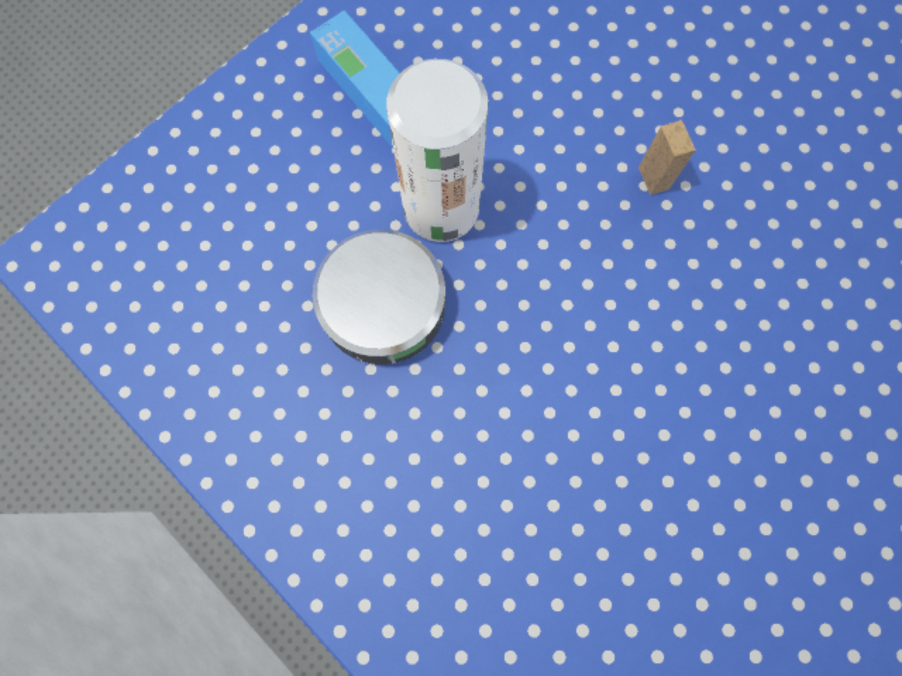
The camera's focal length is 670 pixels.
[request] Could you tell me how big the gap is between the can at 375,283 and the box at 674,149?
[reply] around 0.162 m
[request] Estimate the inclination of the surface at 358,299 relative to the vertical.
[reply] around 90°
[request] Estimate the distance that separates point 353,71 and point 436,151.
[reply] around 0.162 m
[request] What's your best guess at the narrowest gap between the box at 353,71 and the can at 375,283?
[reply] around 0.075 m
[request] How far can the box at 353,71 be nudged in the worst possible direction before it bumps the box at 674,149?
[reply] around 0.155 m
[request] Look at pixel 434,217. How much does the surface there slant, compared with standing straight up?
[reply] around 0°
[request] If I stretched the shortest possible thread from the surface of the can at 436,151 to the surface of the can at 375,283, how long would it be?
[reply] around 0.012 m
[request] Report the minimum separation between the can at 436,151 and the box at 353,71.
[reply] around 0.031 m
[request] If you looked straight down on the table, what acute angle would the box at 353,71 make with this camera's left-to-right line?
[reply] around 52°
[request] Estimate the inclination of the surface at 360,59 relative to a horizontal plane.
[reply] around 0°
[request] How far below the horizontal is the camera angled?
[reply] around 76°
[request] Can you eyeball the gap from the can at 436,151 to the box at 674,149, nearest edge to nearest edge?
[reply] around 0.118 m
